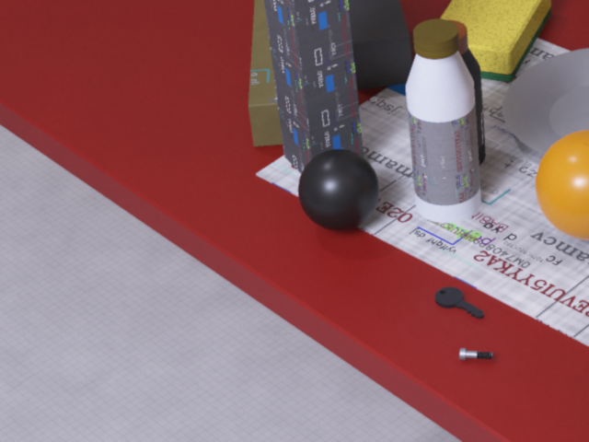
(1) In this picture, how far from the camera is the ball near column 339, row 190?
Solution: 4.6 feet
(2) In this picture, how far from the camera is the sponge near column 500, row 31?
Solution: 5.2 feet
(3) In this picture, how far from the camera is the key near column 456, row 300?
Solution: 4.5 feet
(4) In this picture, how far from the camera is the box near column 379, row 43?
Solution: 5.1 feet
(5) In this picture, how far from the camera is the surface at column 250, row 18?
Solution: 5.5 feet
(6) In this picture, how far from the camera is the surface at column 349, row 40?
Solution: 4.7 feet
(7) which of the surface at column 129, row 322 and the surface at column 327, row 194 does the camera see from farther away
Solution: The surface at column 129, row 322
